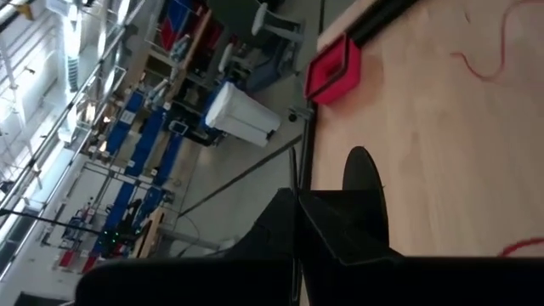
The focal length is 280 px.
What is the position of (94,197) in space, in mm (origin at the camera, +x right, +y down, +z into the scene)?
(-2842, 672, 4334)

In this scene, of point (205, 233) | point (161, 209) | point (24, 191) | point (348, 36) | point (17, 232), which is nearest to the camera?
point (348, 36)

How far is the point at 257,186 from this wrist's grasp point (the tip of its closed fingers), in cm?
245.4

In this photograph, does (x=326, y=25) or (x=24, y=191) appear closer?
(x=326, y=25)

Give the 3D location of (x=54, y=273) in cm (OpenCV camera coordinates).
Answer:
(-294.8, 158.9, 366.7)

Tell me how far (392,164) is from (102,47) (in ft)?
18.97

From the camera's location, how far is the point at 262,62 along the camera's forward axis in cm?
216.3

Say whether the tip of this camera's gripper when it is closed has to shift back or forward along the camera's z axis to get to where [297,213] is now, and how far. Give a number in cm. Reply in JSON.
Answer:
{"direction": "back", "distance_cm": 2.1}

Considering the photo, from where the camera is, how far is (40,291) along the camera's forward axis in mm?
3541

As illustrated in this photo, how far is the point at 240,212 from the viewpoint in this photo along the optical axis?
262.9cm

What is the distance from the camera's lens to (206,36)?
379.5 cm

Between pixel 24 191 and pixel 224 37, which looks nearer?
pixel 224 37

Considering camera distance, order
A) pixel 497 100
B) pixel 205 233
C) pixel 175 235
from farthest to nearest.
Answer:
pixel 205 233, pixel 175 235, pixel 497 100

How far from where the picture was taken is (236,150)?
345.0 centimetres

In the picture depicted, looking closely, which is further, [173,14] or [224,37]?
[173,14]

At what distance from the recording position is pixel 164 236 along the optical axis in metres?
2.43

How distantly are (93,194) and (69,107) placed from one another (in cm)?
162.1

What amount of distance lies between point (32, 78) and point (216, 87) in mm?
3212

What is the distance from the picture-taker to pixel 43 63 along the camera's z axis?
4312mm

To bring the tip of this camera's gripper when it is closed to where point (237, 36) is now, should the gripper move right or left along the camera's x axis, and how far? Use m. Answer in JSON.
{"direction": "left", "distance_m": 0.288}

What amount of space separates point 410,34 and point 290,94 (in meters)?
2.32

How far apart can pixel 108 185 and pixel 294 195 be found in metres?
5.17

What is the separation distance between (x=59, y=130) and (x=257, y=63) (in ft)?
13.97

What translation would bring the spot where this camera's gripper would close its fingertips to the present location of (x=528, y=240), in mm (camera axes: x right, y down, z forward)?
(199, 51, 114)

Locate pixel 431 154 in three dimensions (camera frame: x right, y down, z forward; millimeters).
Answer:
(189, -1, 329)

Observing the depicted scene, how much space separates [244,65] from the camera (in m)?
2.35

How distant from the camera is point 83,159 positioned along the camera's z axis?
4.49 metres
